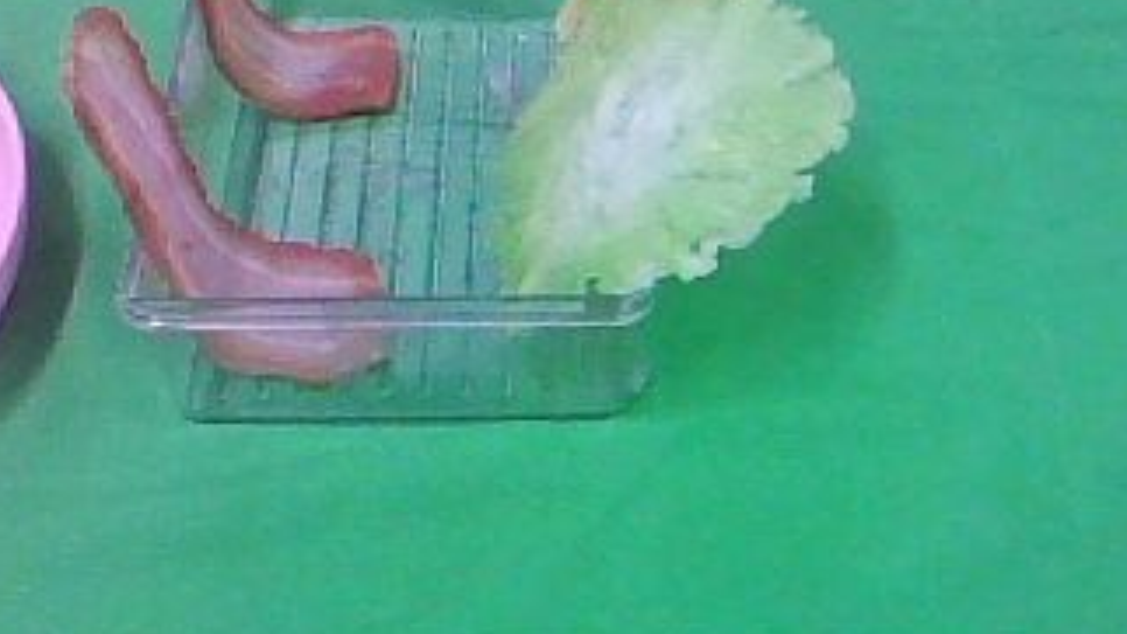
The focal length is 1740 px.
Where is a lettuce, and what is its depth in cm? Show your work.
Position in the image: (691, 106)
Edges: (503, 272), (795, 10)
Size in the image = √((795 - 503)² + (272 - 10)²) = 392 px
Actual size ≈ 10.3 cm
Depth = focal length × actual size / size in the image = 1740 × 10.3 / 392 = 45.7 cm
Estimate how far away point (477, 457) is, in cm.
45.1
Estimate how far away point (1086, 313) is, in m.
0.480
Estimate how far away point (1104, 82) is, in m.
0.543
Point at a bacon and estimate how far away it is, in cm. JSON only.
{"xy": [334, 71], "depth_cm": 53.6}
